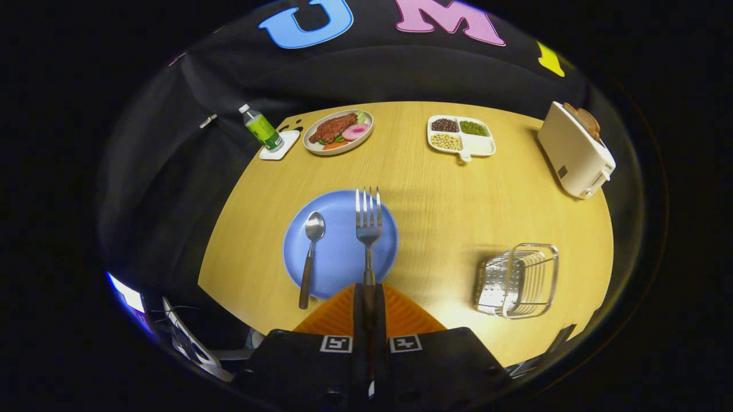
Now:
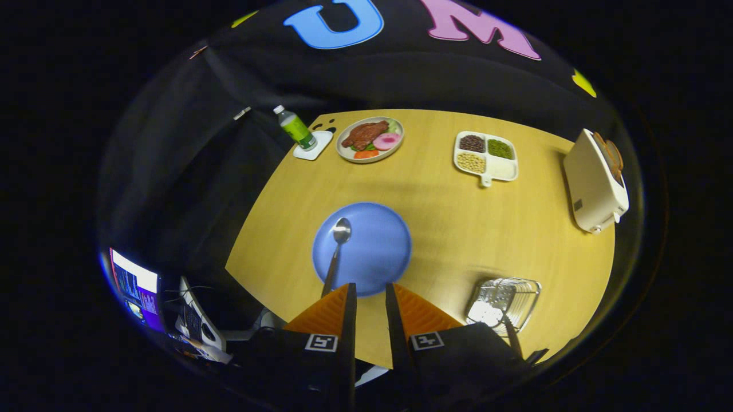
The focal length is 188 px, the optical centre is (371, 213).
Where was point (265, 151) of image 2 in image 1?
[233, 160]
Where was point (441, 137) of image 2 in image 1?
[412, 123]
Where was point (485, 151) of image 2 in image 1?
[459, 131]
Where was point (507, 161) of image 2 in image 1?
[483, 138]
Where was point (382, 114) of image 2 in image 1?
[350, 108]
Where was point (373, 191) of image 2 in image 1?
[345, 180]
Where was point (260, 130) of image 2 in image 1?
[225, 138]
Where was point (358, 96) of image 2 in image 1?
[324, 94]
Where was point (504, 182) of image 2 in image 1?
[483, 157]
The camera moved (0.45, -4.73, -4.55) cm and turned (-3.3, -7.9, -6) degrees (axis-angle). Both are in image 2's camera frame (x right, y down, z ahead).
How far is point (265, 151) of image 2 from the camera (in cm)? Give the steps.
In image 1: (233, 160)
Lens distortion: too large to triangulate
Estimated depth ≈ 92.3 cm
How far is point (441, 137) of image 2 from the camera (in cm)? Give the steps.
In image 1: (412, 123)
Lens distortion: too large to triangulate
Estimated depth ≈ 46.0 cm
